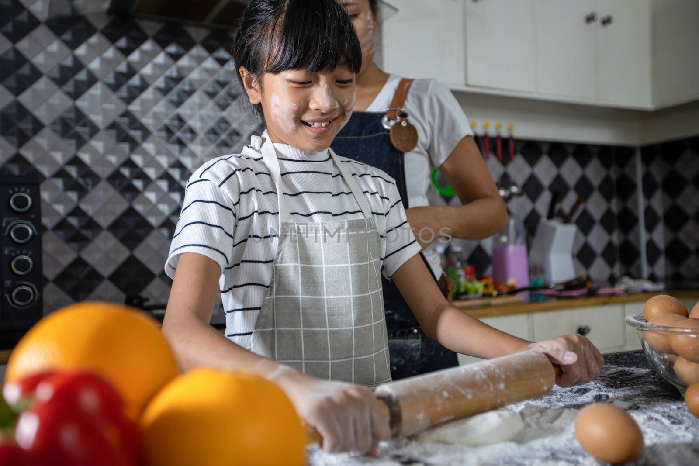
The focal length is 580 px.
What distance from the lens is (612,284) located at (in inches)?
113

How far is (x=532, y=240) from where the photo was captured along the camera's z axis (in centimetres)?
272

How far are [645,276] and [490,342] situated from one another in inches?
100

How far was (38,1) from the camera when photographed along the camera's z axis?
1.85 meters

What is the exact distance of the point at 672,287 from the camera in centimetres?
256

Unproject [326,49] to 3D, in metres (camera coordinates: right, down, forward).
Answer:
(-0.03, -0.27, 0.84)

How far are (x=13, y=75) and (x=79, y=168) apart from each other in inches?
13.4

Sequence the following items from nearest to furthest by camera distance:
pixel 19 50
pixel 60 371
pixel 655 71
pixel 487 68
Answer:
pixel 60 371 → pixel 19 50 → pixel 487 68 → pixel 655 71

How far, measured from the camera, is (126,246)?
1952 mm

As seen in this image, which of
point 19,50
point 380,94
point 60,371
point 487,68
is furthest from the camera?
point 487,68

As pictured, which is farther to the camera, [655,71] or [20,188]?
[655,71]

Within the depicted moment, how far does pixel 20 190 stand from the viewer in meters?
1.47

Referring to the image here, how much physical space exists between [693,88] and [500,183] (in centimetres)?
92

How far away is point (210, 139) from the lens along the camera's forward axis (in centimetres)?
209

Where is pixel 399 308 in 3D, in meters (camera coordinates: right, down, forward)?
(0.11, 0.16, 1.25)

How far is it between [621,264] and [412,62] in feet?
5.56

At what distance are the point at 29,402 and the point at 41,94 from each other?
1.83 meters

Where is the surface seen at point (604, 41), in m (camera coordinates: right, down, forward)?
(1.14, -0.86, 2.59)

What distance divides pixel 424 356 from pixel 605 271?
2.07 metres

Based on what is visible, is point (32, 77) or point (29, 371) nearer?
point (29, 371)

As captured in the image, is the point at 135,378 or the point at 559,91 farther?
the point at 559,91

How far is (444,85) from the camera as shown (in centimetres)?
137

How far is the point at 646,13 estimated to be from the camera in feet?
8.91
